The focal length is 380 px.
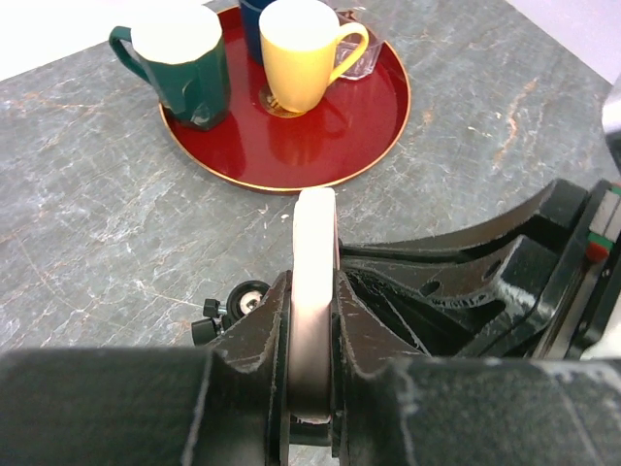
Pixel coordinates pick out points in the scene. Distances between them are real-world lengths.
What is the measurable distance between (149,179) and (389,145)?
0.277 metres

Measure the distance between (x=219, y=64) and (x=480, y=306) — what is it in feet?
1.152

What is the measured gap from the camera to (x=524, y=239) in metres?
0.111

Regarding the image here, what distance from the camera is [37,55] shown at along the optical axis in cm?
48.5

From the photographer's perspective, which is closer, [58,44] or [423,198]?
[423,198]

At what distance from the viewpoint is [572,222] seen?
0.379ft

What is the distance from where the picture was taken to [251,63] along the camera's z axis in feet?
1.631

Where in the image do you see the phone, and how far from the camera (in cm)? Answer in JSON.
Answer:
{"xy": [315, 244], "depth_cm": 11.7}

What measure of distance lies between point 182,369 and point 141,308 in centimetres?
37.0

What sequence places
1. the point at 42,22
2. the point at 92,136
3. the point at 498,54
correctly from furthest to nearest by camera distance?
1. the point at 498,54
2. the point at 42,22
3. the point at 92,136

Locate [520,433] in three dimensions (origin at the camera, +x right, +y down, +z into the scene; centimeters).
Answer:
(1.7, 1.6, 3.1)

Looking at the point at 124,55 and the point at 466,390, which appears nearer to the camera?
the point at 466,390

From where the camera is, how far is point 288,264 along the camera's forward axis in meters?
0.393

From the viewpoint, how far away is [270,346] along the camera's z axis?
0.081 metres

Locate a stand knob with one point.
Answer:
(248,300)

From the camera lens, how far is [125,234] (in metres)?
0.394

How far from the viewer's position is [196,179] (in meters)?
0.426

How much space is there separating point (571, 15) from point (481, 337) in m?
0.653

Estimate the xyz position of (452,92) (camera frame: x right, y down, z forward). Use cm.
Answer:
(18.2, -18.8, 50.4)
